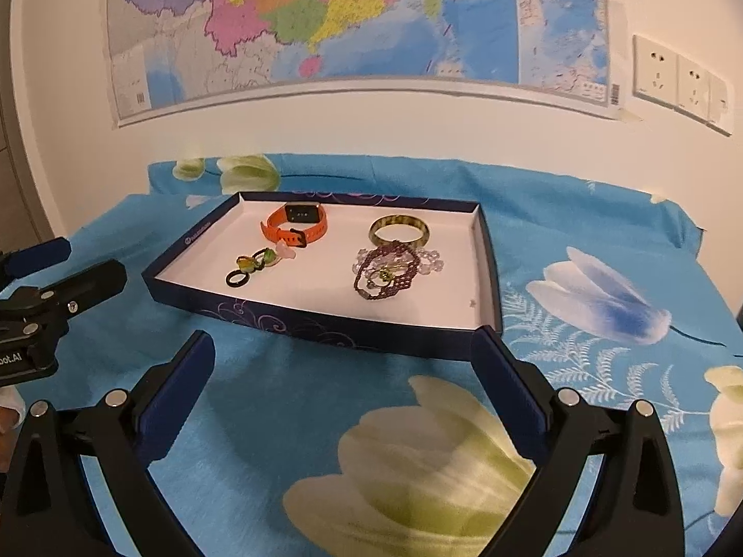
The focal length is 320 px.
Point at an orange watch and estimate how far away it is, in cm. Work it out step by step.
Pixel: (294, 212)
Edge pixels: (260, 226), (327, 224)
Size in pixels = √((327 - 260)² + (226 - 224)²) = 67 px
True size ≈ 7.2 cm
Depth = focal length × true size / size in pixels = 320 × 7.2 / 67 = 34.4 cm
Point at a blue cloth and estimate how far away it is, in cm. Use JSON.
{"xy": [274, 409], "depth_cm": 17.3}
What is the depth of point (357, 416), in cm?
16.6
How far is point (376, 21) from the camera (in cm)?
32.7
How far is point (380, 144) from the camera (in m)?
0.420
